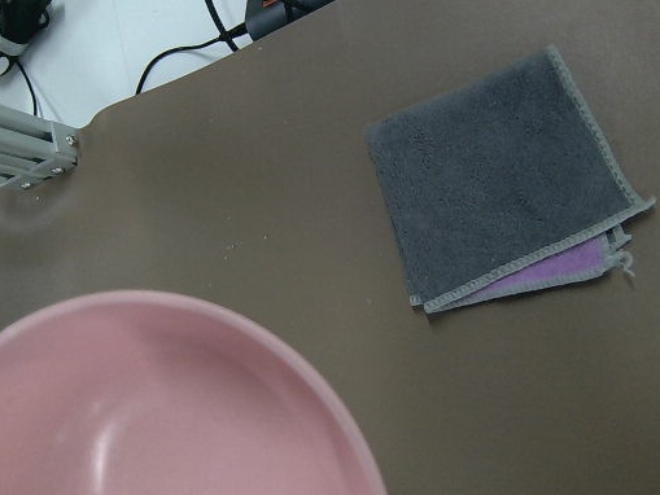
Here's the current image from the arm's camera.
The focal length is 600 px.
(1) The folded grey cloth located at 503,175 and the spot at pixel 43,476: which is further from the camera?
Solution: The folded grey cloth located at 503,175.
(2) Are the camera and the spot at pixel 534,174 less than 23 cm apart? Return a boolean.
Solution: False
(3) I'd like the distance from the camera to the spot at pixel 543,157.
Solution: 33.1 cm.
(4) What is the distance between the camera and the spot at pixel 196,305?
Solution: 17.2 cm.
